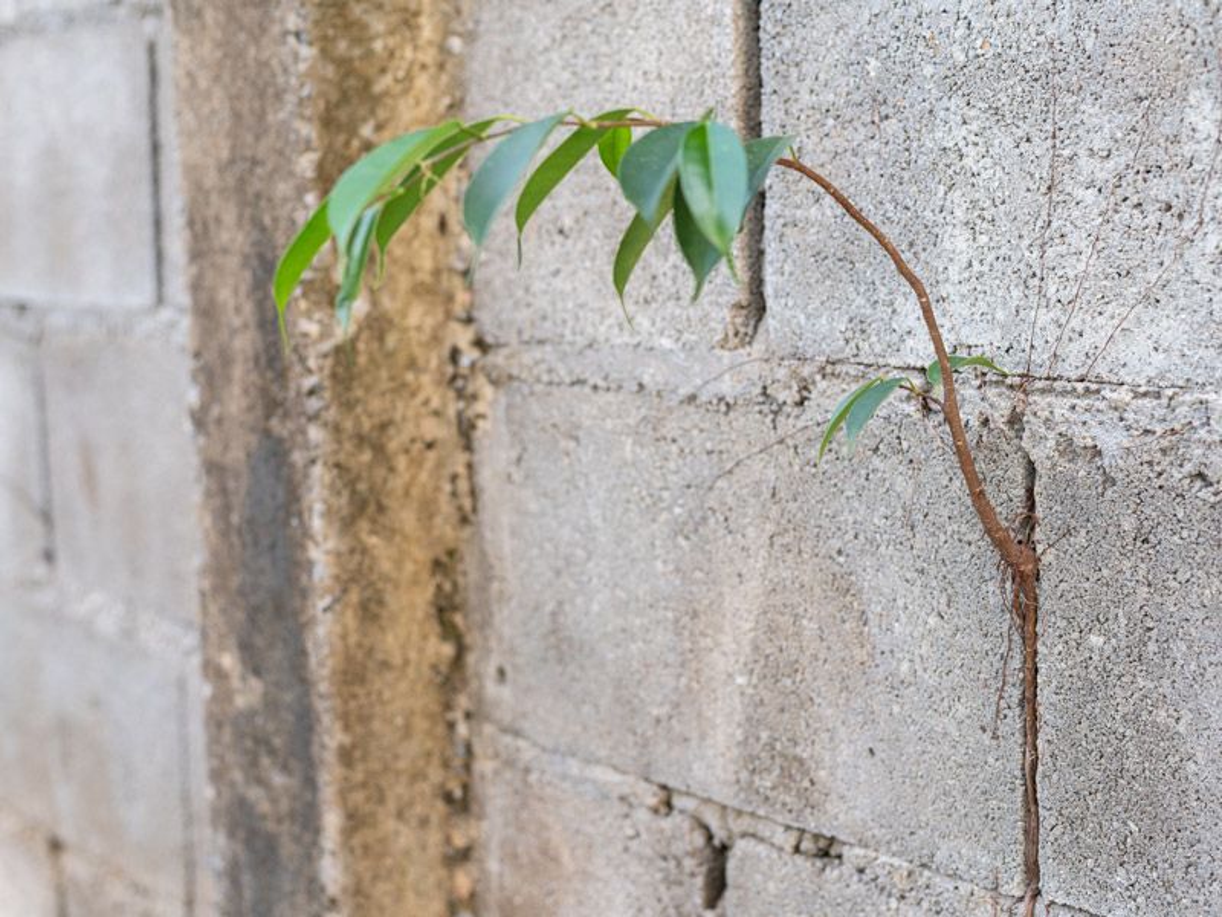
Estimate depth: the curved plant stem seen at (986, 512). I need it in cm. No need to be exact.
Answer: 91
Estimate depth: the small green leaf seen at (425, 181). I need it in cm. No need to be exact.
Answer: 81
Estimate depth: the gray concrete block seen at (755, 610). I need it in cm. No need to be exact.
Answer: 105
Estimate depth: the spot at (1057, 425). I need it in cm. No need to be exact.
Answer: 92
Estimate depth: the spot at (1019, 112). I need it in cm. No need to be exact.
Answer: 92
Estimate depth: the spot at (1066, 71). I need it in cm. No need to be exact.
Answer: 90
